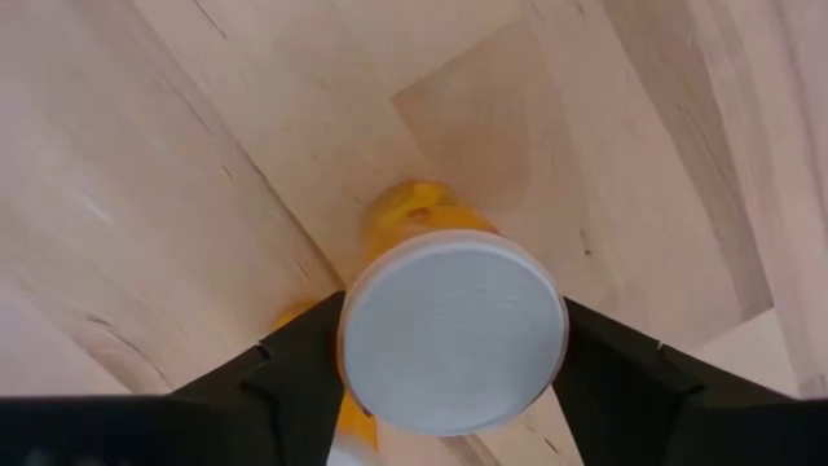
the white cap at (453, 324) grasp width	44 mm
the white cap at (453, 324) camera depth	80 mm
